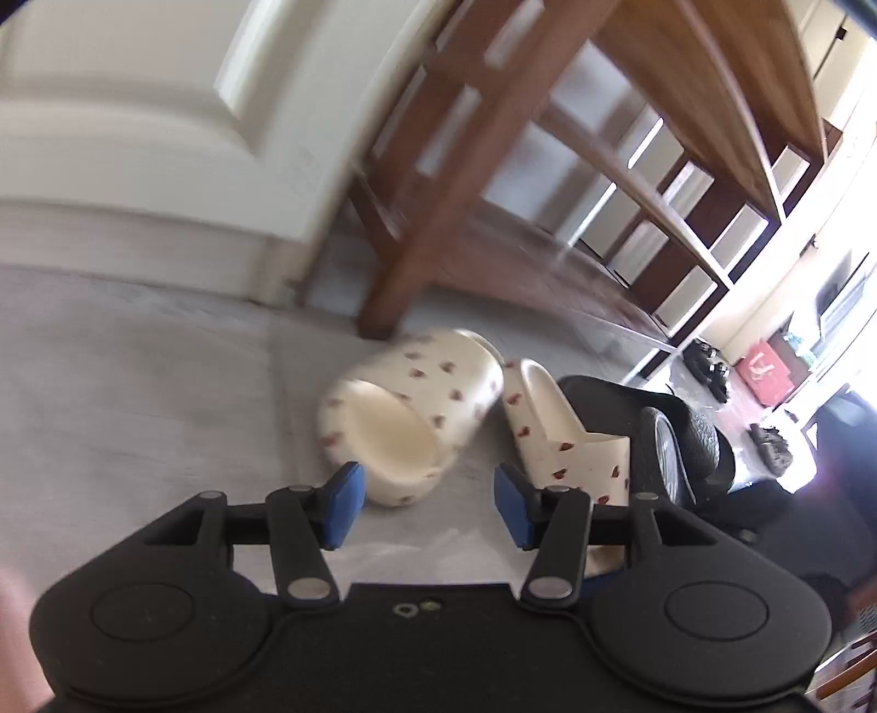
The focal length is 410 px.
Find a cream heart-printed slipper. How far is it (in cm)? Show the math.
Pixel: (409, 417)
Opposite edges: (365, 359), (461, 452)
Size in the image = sqrt((461 - 365)^2 + (452 - 359)^2) = 134 px
Actual size: about 9.8 cm
Depth = focal length * actual size / size in the image = 410 * 9.8 / 134 = 30.0 cm
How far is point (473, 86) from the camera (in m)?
0.270
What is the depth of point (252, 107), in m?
0.209
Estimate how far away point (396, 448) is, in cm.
26.8
